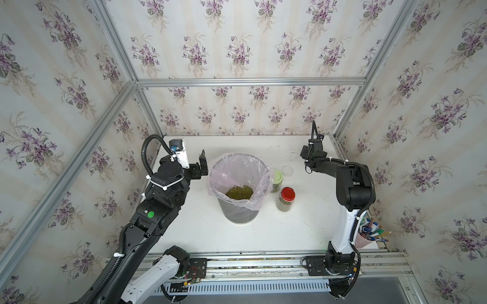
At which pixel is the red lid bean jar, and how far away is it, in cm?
(287, 193), 82.6 cm
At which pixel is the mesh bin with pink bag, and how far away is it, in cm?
(245, 187), 94.3 cm
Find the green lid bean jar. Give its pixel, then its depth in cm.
(278, 176), 91.3 cm
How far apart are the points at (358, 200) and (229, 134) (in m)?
0.884
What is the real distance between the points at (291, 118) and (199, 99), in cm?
57.9
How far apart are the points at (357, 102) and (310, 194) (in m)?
0.596
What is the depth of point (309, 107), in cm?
113.5
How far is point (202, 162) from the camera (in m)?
0.582
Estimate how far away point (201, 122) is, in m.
1.195
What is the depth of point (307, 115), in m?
1.179
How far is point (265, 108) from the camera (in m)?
1.128
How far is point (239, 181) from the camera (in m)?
0.919
